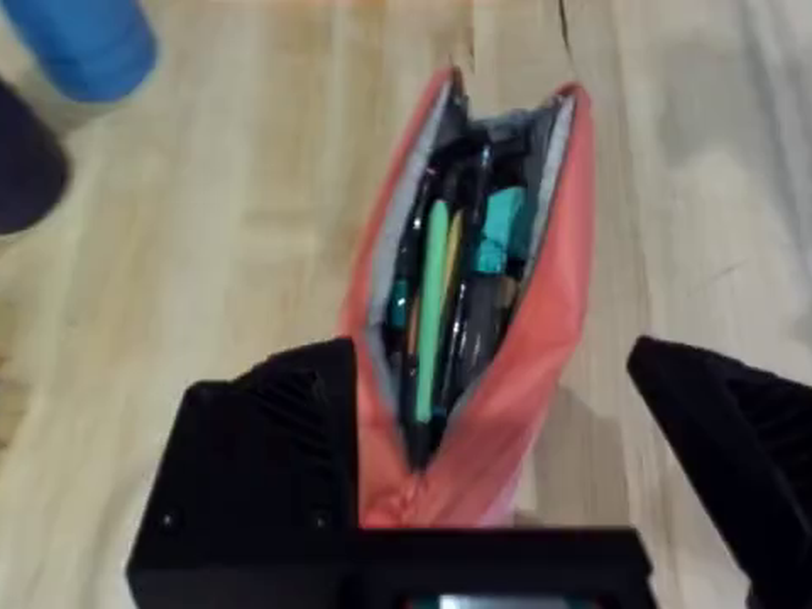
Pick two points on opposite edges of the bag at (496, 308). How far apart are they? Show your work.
Actual span: about 9.5 cm
Edges: (349, 290), (582, 319)
Span in pixels = sqrt((582 - 349)^2 + (319 - 290)^2) = 235 px
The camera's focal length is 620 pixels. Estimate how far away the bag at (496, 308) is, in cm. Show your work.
Distance = focal length * actual span / span in pixels = 620 * 9.5 / 235 = 25.1 cm
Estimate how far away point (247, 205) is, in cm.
36.1
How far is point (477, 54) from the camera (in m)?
0.393
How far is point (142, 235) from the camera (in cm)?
35.7
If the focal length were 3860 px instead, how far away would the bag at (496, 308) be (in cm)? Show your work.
Distance = focal length * actual span / span in pixels = 3860 * 9.5 / 235 = 156.0 cm
